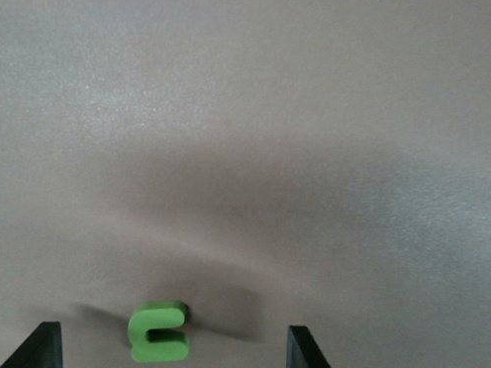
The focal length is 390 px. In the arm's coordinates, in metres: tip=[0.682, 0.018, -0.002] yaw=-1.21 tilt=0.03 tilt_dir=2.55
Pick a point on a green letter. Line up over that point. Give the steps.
Green letter: at (158, 330)
Going straight down, the gripper lands at: (175, 343)
Gap right in the picture ≈ -0.007 m
Gap up in the picture ≈ 0.005 m
Picture right, in the arm's axes = (cos(yaw), sin(yaw)) = (cos(-1.21), sin(-1.21)) = (0.353, -0.936)
Picture up, in the arm's axes = (-sin(yaw), cos(yaw)) = (0.936, 0.353)
Move = gap right × picture right + gap up × picture up = -0.007 × (0.353, -0.936) + 0.005 × (0.936, 0.353) = (0.002, 0.008) m
New position = tip + move = (0.682, 0.018) + (0.002, 0.008) = (0.684, 0.026) m
Distance to move = √(0.002² + 0.008²) = 0.008 m
Lined up before moving (within 0.02 m)? 0.008 < 0.02, so yes
